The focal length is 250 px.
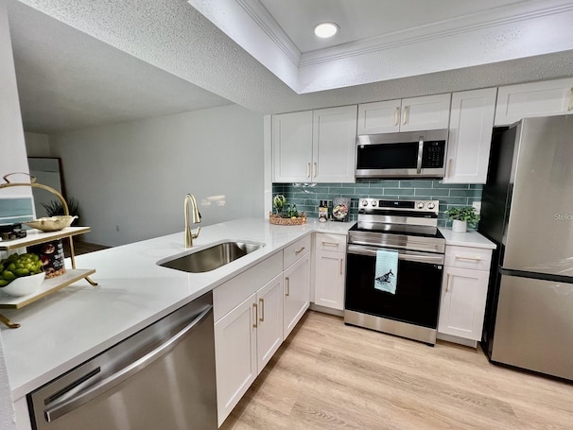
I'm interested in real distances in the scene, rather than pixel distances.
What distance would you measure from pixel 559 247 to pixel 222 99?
3430 mm

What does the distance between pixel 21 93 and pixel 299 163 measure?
343 centimetres

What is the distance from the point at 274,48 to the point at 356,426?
7.84ft

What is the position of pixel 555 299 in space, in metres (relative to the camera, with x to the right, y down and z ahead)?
(1.78, 0.56, 1.61)

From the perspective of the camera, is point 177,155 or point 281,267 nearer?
point 281,267

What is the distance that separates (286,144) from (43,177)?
231 inches

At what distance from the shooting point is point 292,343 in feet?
6.77

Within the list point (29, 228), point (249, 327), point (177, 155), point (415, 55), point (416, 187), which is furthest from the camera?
point (177, 155)

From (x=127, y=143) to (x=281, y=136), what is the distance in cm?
326

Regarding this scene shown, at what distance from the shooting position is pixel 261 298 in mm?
1533

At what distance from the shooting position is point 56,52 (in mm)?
2041

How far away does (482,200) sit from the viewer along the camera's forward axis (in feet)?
7.25

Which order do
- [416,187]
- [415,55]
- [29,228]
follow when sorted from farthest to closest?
[416,187] → [415,55] → [29,228]

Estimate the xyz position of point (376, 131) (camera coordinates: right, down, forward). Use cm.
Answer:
(84, -77, 228)

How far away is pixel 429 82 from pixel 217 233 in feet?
6.70

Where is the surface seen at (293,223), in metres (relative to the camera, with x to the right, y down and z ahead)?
(0.07, 0.09, 2.51)

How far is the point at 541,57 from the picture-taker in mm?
1463

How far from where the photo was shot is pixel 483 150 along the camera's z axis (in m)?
1.98

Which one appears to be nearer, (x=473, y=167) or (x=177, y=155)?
(x=473, y=167)

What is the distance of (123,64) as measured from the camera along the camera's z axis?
7.30 feet

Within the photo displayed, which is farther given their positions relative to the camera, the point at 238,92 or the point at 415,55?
the point at 238,92

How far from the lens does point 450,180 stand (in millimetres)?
2102

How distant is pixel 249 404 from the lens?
59.2 inches
